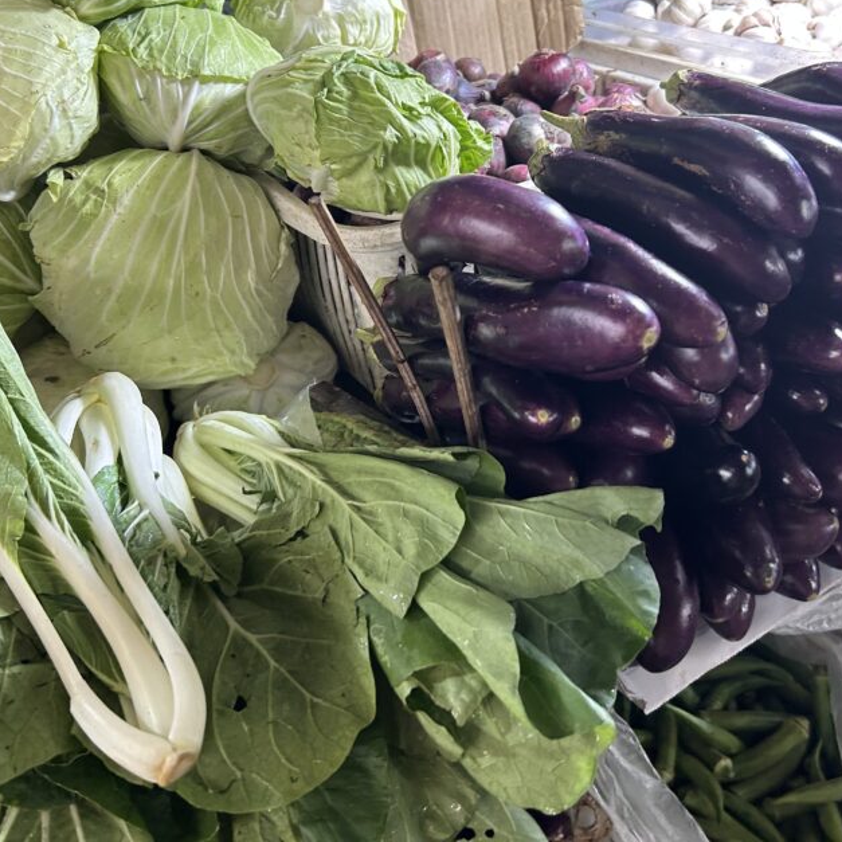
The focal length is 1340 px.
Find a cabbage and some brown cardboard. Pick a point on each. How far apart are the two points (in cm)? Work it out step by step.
Cabbage: pixel (161, 266), depth ≈ 108.8 cm
Brown cardboard: pixel (500, 10), depth ≈ 161.2 cm
Offset in the image plane ≈ 45.8 cm
Depth offset = 161.2 − 108.8 = 52.4 cm
Straight-line distance = √(offset in the image plane² + depth offset²) = √(45.8² + 52.4²) = 69.6 cm
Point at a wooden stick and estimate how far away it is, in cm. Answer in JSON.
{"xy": [376, 316], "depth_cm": 92.4}
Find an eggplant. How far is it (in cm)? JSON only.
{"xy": [830, 118], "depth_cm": 100.1}
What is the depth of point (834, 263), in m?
0.976
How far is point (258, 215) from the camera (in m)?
1.117
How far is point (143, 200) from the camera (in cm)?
108.6
